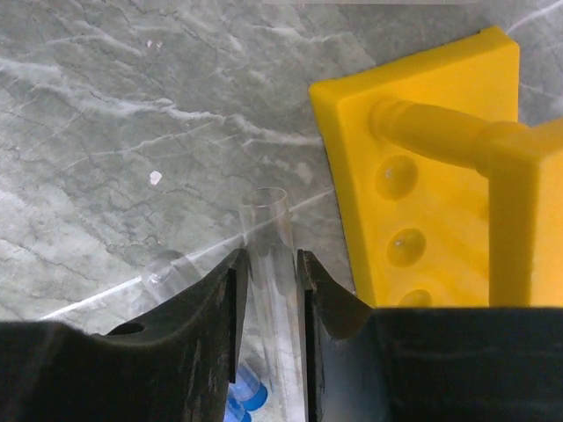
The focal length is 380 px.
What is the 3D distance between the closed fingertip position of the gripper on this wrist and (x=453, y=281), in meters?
0.085

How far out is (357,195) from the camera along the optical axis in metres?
0.139

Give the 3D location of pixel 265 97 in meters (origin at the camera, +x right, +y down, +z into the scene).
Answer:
(-0.006, -0.040, 0.132)

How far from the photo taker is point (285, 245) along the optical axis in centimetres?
15.0

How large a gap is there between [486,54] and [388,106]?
43 mm

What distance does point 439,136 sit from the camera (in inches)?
3.95

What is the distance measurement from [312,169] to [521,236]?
0.298ft

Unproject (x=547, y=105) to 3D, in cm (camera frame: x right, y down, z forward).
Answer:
(11.8, -4.7, 16.5)

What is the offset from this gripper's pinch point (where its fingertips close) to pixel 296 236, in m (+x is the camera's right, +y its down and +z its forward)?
(0.010, -0.008, 0.007)

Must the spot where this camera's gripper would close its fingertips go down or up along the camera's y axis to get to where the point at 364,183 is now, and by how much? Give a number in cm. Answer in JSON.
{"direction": "up", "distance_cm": 2.8}

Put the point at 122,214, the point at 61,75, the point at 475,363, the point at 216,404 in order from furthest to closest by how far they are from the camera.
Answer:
the point at 122,214 → the point at 61,75 → the point at 216,404 → the point at 475,363

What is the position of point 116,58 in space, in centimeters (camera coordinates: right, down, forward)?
(-5.0, -4.7, 11.6)

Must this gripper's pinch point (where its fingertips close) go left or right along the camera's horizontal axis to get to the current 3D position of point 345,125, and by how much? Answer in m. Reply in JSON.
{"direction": "right", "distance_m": 0.025}

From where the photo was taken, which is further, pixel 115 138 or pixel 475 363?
pixel 115 138

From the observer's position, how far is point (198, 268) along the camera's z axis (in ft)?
0.492

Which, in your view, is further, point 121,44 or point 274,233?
point 274,233

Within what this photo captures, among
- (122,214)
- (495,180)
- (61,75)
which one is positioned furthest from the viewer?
(122,214)

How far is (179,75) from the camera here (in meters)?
0.122

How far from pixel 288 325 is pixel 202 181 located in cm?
7.2

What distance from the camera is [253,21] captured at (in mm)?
122

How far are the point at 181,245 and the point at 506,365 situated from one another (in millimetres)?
127

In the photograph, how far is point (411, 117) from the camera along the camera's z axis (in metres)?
0.112

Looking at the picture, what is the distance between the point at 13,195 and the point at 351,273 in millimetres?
132

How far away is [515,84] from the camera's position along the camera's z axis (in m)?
0.139

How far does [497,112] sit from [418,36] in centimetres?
4.1

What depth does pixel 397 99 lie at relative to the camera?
0.127m
